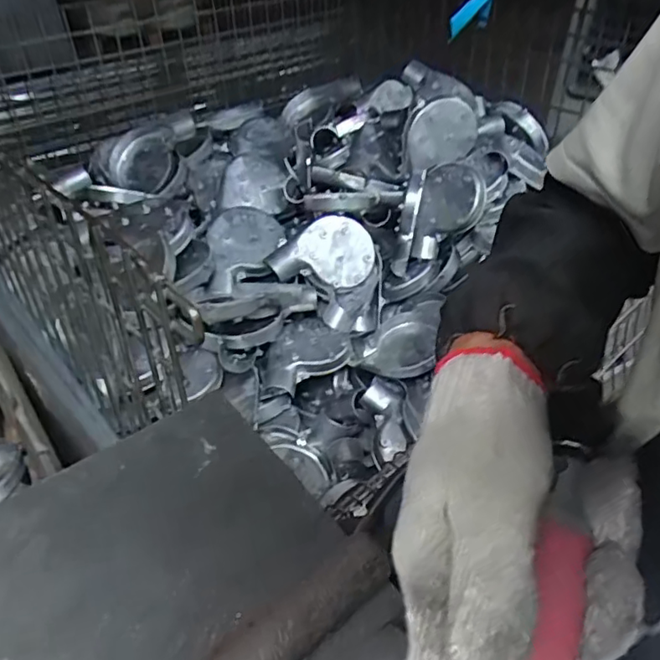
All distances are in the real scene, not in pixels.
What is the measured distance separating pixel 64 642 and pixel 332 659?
0.515 ft

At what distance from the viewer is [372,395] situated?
1.064 meters

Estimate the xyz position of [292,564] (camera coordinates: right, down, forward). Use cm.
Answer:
(-2.4, 15.1, 37.4)

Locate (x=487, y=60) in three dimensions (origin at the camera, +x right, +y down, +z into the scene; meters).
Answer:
(0.390, -0.668, 1.438)

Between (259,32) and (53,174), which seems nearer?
(53,174)

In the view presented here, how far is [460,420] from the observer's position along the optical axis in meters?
0.255

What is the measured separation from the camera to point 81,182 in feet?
3.858

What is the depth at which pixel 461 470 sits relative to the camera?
9.35 inches

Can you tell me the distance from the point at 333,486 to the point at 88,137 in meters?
0.932

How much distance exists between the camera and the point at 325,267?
1091 mm

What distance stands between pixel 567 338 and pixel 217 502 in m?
0.262

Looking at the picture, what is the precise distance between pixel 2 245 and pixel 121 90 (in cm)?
58.1

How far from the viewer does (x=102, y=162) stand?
4.213ft

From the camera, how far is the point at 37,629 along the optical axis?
1.134 feet

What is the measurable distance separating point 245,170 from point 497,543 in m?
1.064

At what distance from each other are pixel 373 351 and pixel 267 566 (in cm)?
77.9

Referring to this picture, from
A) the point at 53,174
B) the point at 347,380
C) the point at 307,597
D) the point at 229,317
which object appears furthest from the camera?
the point at 53,174

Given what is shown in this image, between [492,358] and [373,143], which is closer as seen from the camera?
[492,358]

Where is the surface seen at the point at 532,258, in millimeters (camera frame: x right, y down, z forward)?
(122, -43, 350)

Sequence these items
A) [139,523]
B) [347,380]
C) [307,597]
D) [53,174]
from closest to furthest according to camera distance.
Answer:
[307,597] → [139,523] → [347,380] → [53,174]

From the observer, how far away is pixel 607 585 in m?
0.215

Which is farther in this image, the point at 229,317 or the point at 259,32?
the point at 259,32

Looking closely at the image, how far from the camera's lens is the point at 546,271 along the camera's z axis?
0.341m
